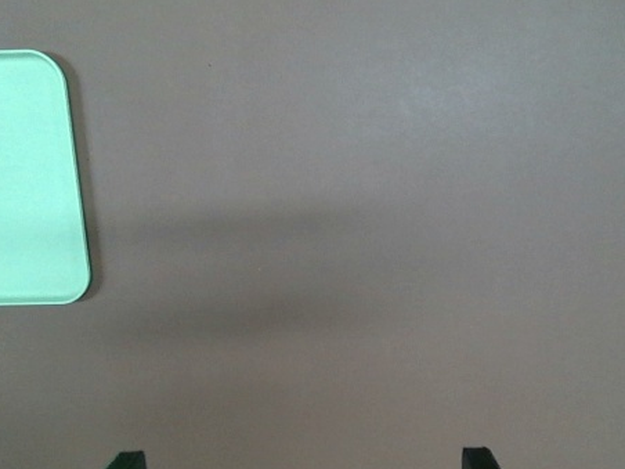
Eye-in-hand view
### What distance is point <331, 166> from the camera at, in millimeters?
560 millimeters

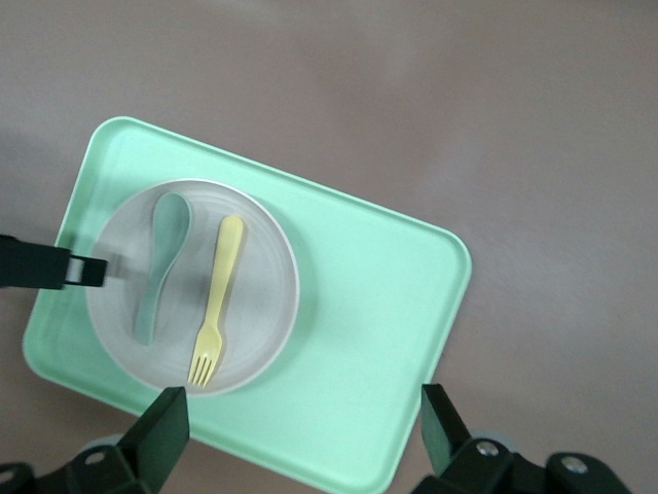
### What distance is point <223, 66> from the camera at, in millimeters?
379 millimeters

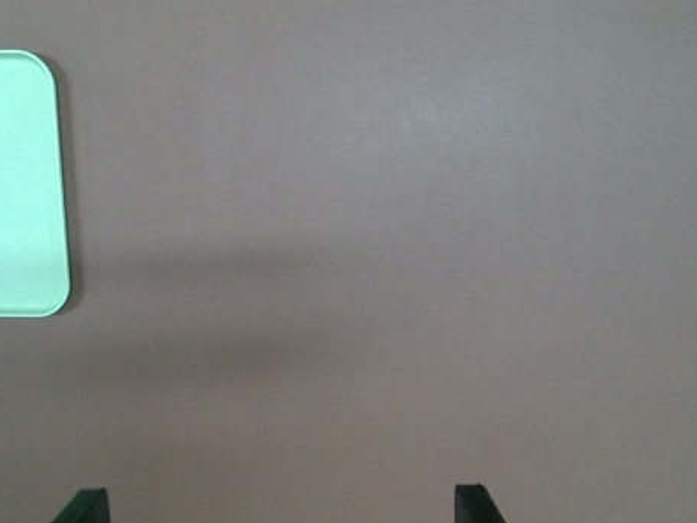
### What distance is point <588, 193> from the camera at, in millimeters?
595 millimeters

